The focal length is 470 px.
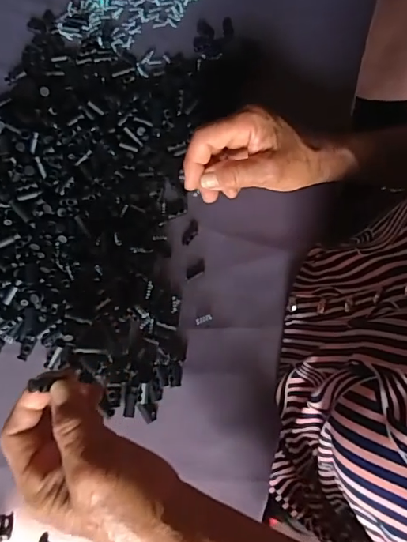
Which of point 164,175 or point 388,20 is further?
point 388,20

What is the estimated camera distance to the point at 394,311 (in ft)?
0.865

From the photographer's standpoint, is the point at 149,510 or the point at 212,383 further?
the point at 212,383

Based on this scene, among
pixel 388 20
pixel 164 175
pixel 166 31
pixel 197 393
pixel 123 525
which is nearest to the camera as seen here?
pixel 123 525

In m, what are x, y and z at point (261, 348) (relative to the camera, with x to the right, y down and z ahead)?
(0.048, 0.063, 0.401)

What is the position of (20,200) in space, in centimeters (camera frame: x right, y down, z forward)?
(-16.0, -6.2, 40.6)

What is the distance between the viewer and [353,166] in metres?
0.380

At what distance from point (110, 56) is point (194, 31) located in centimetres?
9.2

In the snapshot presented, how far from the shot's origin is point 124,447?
0.973 feet

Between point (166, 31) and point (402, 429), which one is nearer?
point (402, 429)

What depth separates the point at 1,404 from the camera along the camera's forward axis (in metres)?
0.394

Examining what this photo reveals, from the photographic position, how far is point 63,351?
1.269 ft

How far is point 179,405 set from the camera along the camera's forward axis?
388 mm

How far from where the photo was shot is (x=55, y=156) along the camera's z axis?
41.6 centimetres

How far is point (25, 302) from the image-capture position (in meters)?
0.387

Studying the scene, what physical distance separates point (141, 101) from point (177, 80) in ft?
0.133

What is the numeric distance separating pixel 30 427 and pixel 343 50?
17.30 inches

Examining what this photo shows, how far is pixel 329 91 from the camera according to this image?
0.453 meters

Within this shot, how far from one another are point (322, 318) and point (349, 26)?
0.322 m

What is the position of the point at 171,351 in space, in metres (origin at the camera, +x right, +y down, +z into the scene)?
(-0.027, 0.066, 0.397)

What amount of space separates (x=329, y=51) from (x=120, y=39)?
216 mm

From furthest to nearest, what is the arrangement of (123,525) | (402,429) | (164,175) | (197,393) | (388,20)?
1. (388,20)
2. (164,175)
3. (197,393)
4. (123,525)
5. (402,429)

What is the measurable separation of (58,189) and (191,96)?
15.4 centimetres
